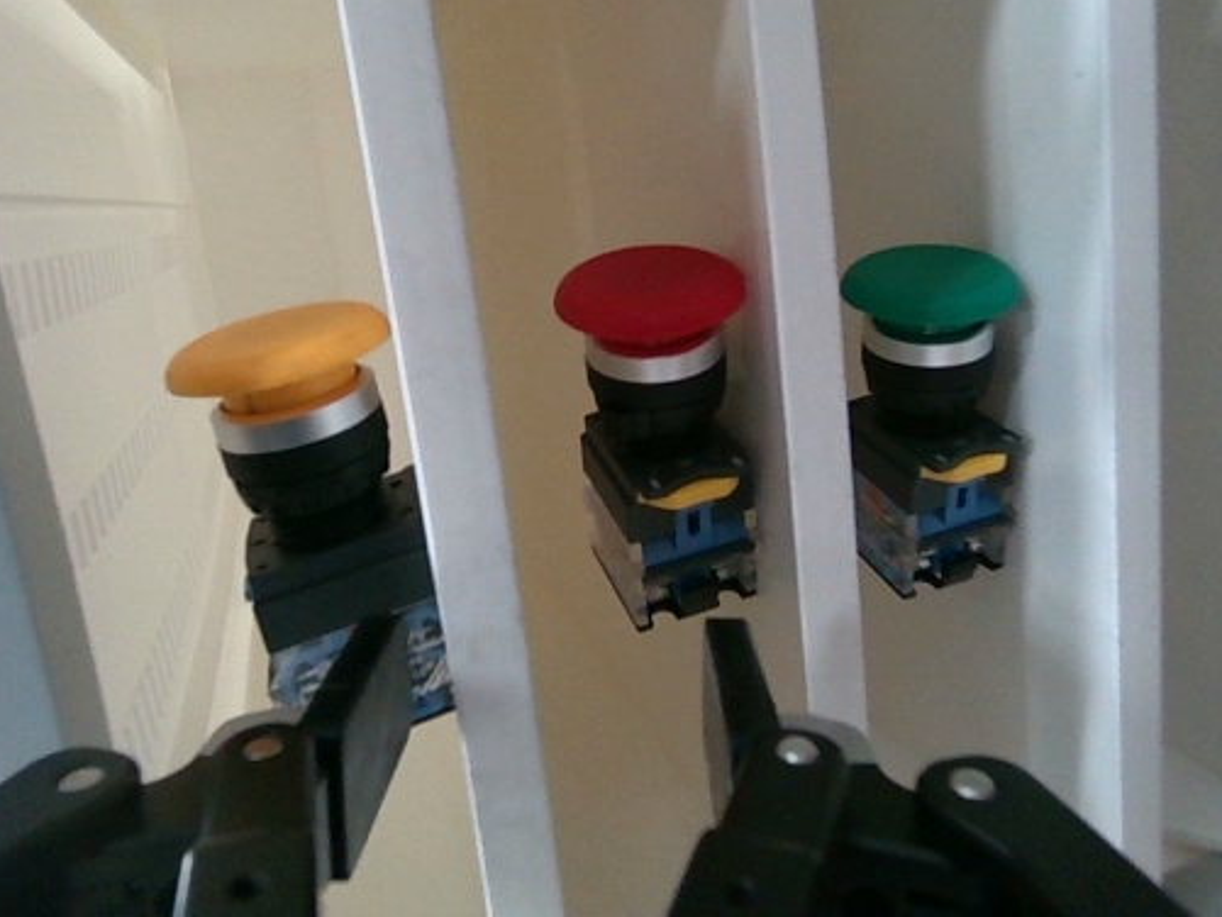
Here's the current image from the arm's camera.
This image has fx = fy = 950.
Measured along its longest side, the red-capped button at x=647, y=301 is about 1.5 inches.
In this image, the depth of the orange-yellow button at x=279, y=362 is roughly 6.2 inches.
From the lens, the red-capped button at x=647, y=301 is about 7.3 inches away.
